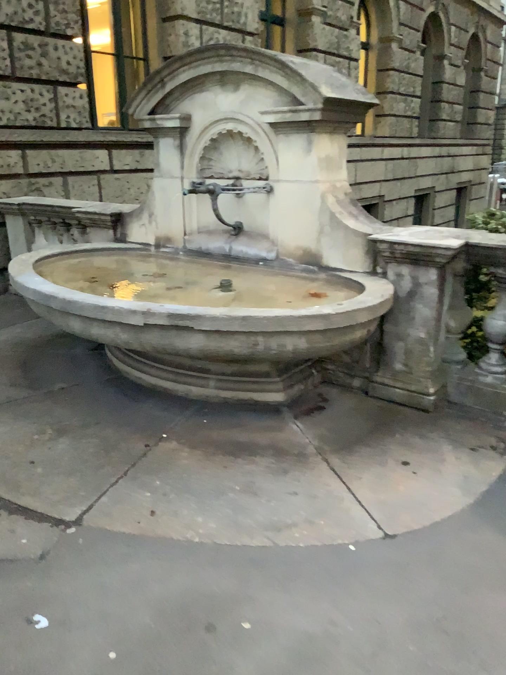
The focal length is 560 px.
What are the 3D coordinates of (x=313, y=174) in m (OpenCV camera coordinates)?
(0.40, -1.01, 3.62)

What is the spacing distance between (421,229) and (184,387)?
180 cm

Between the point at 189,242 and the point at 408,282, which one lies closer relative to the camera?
the point at 408,282

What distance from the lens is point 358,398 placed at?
3645 mm

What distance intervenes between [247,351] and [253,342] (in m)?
0.06

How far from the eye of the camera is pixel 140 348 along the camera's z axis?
3111 millimetres

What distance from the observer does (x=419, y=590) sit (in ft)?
6.77

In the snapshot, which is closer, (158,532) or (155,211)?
(158,532)

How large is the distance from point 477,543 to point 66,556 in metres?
1.69

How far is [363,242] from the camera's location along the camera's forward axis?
3539 mm

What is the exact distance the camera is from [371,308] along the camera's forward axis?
9.71 ft

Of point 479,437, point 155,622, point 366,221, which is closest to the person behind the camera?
point 155,622

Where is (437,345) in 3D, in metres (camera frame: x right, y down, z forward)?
(1.15, 0.10, 3.46)

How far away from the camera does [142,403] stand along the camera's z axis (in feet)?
11.7

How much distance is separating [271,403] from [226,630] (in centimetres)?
175

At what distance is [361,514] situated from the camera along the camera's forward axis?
98.7 inches

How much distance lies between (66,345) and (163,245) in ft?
3.79

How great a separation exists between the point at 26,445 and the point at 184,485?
100 centimetres

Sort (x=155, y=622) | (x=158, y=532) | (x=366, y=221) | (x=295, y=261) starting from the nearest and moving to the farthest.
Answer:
(x=155, y=622) < (x=158, y=532) < (x=366, y=221) < (x=295, y=261)

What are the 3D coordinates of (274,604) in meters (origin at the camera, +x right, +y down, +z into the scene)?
(0.08, 0.98, 2.00)

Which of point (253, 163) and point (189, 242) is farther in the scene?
point (189, 242)

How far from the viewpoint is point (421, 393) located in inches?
137

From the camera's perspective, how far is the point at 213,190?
412 cm
